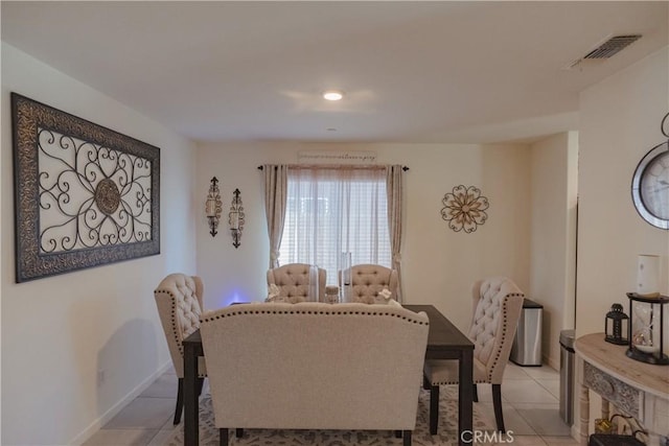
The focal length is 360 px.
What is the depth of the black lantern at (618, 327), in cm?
198.5
